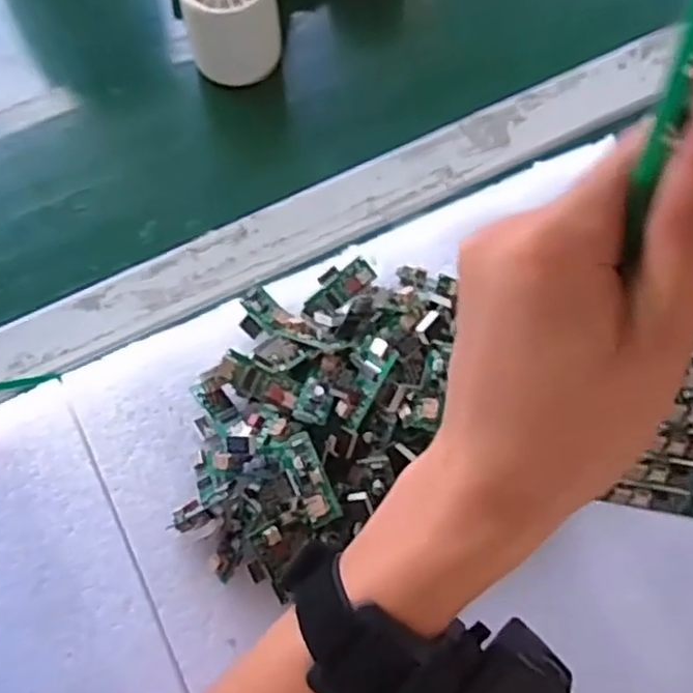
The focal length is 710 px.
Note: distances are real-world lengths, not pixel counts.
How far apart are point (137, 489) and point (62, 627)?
70 mm

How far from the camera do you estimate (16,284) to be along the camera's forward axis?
42.0 cm

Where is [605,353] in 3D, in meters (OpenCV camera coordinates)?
(0.068, 0.004, 0.193)

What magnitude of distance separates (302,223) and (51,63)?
811 mm

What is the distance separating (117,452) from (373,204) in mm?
208

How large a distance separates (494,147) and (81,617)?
34.9 cm

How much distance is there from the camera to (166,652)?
300 millimetres

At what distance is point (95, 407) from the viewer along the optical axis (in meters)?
0.339

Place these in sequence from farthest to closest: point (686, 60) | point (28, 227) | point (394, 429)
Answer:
point (28, 227)
point (394, 429)
point (686, 60)

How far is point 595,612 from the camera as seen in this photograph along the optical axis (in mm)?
328

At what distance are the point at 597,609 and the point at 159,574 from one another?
0.676 ft

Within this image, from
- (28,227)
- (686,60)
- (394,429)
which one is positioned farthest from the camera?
(28,227)

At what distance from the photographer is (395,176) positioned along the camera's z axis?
0.436m

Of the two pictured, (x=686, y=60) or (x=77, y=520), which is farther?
(x=77, y=520)

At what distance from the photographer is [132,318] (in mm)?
395

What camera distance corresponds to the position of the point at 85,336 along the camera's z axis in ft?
1.296

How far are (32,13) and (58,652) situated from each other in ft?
3.120

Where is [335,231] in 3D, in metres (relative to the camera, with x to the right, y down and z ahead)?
(-0.008, -0.063, 0.423)

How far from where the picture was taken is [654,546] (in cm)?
33.3

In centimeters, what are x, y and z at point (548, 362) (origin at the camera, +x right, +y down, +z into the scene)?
(5.5, 0.6, 19.7)

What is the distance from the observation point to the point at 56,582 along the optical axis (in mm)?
312
